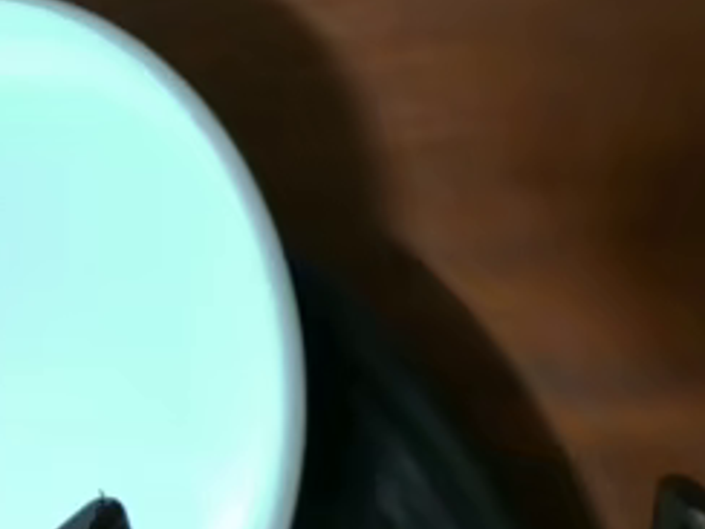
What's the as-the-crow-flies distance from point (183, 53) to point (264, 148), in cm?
approximately 3.8 cm

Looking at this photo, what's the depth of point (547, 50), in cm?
approximately 22.7 cm

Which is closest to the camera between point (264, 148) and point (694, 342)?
point (694, 342)

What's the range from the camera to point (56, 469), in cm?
approximately 22.5 cm

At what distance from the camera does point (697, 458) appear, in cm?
approximately 19.8 cm

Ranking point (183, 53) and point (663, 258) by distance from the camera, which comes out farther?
point (183, 53)

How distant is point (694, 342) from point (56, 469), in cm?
approximately 14.9 cm

